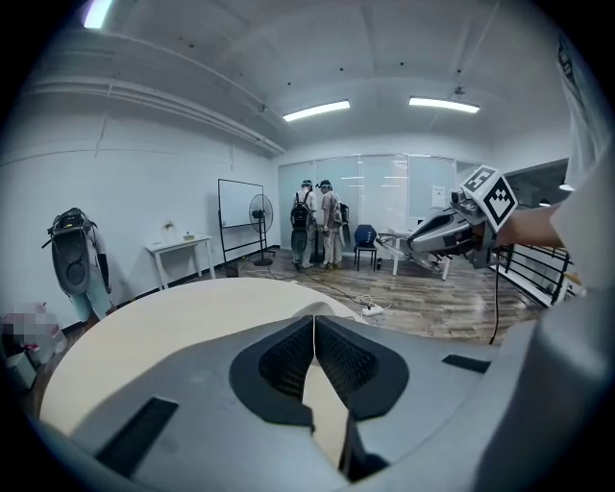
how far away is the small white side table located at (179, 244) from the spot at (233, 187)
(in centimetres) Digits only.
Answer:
150
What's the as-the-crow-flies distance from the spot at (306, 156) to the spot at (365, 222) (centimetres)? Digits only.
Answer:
221
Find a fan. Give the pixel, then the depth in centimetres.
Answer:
(262, 214), 281 centimetres
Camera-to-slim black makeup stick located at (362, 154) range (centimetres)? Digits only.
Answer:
can't see any slim black makeup stick
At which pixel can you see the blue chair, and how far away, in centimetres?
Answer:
(365, 236), 268 centimetres
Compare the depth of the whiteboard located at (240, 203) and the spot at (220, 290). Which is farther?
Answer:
whiteboard located at (240, 203)
